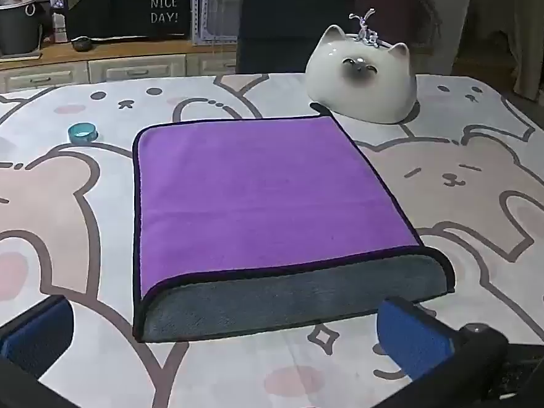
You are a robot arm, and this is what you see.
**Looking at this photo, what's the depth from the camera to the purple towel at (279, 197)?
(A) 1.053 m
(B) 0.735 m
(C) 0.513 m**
(C) 0.513 m

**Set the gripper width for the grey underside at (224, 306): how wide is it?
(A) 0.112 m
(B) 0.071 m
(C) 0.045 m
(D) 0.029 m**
(C) 0.045 m

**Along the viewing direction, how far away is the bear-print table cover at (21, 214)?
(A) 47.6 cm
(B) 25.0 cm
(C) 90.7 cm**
(A) 47.6 cm

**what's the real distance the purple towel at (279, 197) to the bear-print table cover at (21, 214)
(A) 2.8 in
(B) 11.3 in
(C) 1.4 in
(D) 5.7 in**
(B) 11.3 in

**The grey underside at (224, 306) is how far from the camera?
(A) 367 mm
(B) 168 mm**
(A) 367 mm

